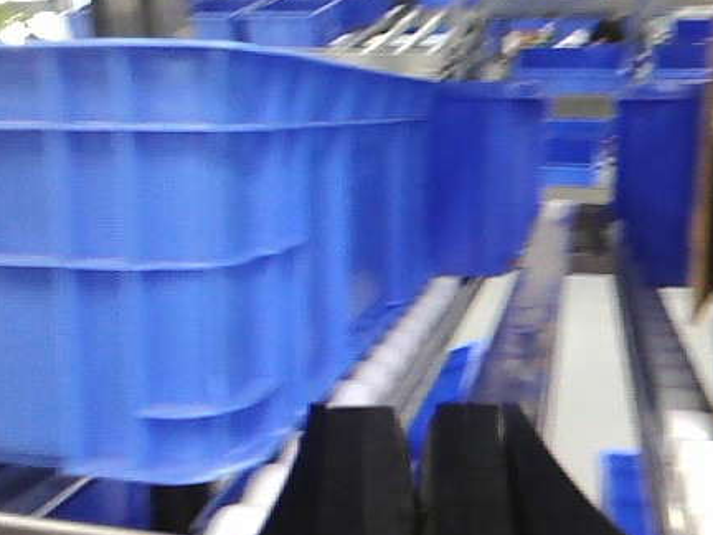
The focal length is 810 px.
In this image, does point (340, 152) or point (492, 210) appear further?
point (492, 210)

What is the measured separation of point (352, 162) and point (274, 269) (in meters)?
0.131

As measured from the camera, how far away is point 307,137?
36.2 cm

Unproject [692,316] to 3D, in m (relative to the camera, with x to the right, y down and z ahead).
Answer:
(0.169, 0.025, 0.403)

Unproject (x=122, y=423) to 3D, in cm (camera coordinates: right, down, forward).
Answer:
(-8.7, 5.8, 31.7)

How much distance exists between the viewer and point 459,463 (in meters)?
0.099

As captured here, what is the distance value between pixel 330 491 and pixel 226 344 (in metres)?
0.223

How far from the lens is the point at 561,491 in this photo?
0.301 ft

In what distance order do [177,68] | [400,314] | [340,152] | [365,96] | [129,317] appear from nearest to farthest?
[177,68]
[129,317]
[340,152]
[365,96]
[400,314]

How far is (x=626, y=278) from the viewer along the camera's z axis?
708 mm

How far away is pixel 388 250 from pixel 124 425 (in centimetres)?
25.9

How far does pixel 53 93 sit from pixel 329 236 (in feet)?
0.493

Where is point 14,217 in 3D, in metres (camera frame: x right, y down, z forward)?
(-0.125, -0.019, 0.310)

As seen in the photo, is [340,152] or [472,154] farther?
[472,154]

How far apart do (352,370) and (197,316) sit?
0.174 meters

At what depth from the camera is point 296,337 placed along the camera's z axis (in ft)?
1.161

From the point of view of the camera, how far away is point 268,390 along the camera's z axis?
32.7 cm

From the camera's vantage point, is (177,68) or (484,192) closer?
(177,68)

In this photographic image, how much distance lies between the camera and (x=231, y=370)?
0.316 m

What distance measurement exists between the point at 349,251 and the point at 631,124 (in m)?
0.381

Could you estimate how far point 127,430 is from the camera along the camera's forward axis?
1.039 ft

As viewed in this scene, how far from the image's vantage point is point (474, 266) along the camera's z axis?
70.9 cm

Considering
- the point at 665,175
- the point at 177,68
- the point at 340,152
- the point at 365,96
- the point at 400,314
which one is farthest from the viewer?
the point at 665,175
